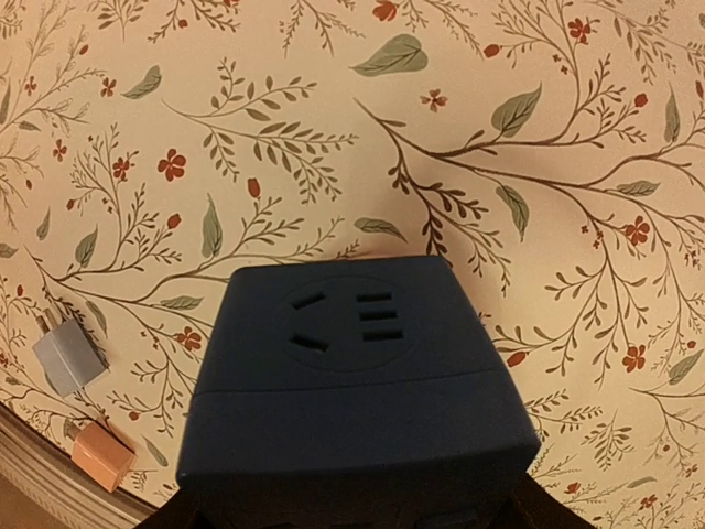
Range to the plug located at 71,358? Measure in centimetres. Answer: Close to 18.5 centimetres.
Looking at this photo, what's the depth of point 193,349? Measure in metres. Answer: About 0.198 metres from the camera.
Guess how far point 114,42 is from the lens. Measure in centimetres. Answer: It's about 16.1 centimetres away.
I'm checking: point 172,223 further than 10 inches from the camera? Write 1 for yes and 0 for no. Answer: 0
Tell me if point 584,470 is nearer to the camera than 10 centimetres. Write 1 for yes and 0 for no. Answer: 0
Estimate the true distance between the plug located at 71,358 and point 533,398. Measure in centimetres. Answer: Close to 27.8 centimetres.
